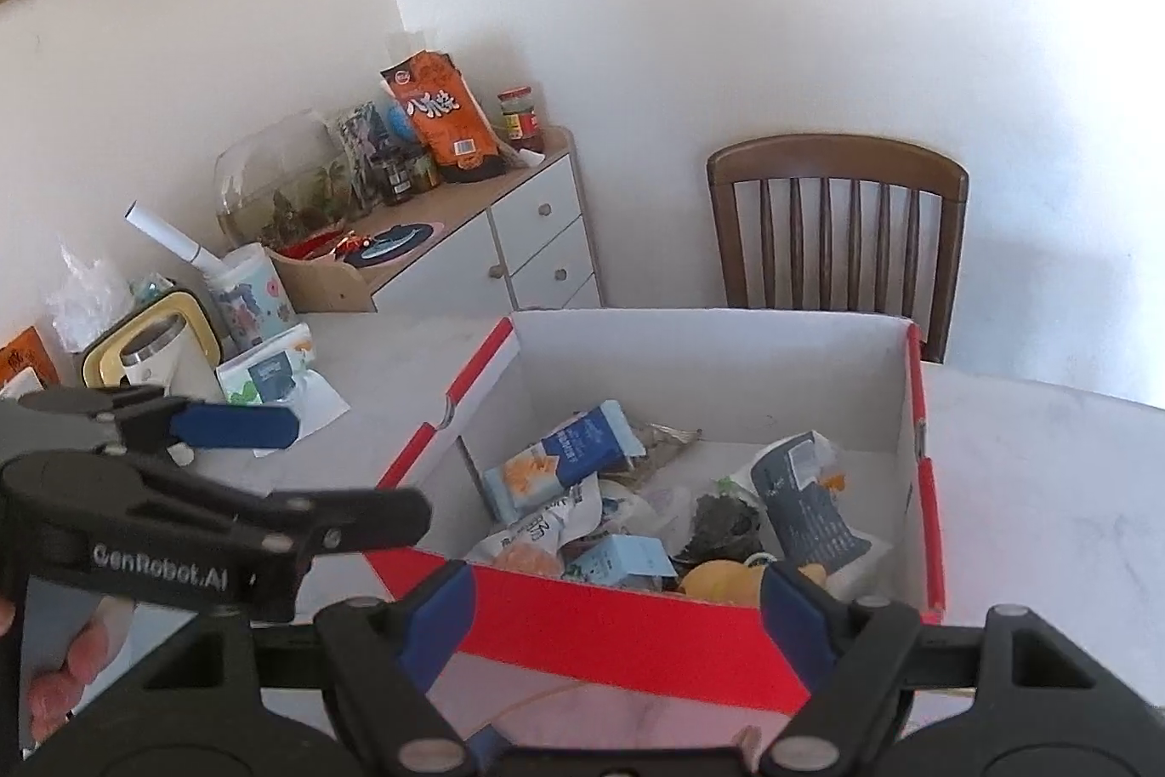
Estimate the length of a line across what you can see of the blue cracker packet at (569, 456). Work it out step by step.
Real span ≈ 10.2 cm
Edges: (488, 499), (629, 426)
Apparent span = √((629 - 488)² + (499 - 426)²) = 159 px
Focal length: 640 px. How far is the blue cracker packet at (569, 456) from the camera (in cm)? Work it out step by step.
Distance from the camera = focal length × real span / apparent span = 640 × 10.2 / 159 = 41.1 cm
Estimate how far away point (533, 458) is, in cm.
39.7
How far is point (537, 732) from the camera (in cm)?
31.0
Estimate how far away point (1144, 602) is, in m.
0.279
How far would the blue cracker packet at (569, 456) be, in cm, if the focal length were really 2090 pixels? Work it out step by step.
Distance from the camera = focal length × real span / apparent span = 2090 × 10.2 / 159 = 134.1 cm
